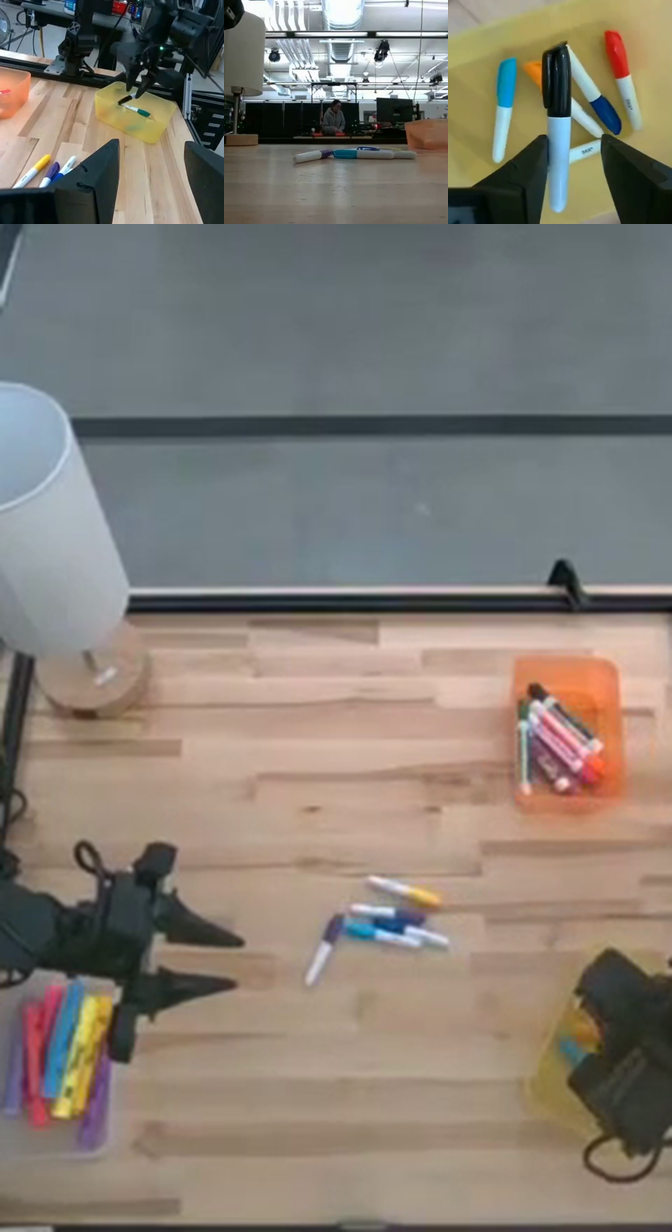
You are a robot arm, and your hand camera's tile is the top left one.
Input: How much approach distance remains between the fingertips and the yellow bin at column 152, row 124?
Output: 0.323 meters
